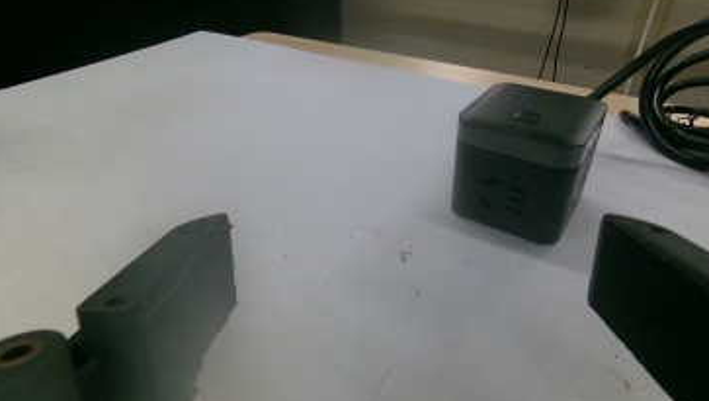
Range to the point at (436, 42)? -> 59.8 inches.
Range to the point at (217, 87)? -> 16.1 inches.
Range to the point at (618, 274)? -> 3.4 inches.
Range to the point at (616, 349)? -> 6.2 inches.
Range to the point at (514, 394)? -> 5.8 inches.
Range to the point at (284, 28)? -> 44.4 inches.
